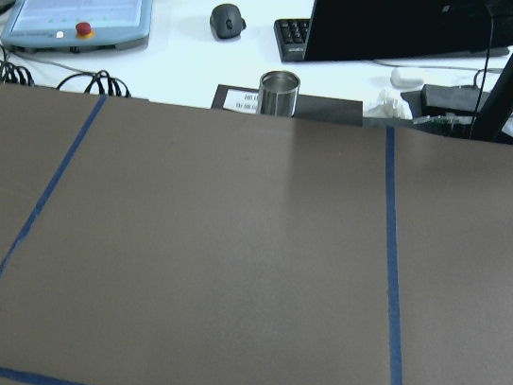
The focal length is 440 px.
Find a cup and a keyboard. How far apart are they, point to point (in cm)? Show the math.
Cup: at (279, 85), depth ≈ 61.2 cm
Keyboard: at (291, 30), depth ≈ 87.8 cm
Gap across the image ≈ 20.6 cm
Depth gap = 87.8 - 61.2 = 26.6 cm
Distance = sqrt(gap across the image^2 + depth gap^2) = sqrt(20.6^2 + 26.6^2) = 33.6 cm
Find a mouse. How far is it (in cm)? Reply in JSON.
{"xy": [228, 23], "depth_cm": 88.8}
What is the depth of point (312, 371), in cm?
39.0
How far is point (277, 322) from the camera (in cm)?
41.9
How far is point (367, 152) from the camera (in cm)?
55.2
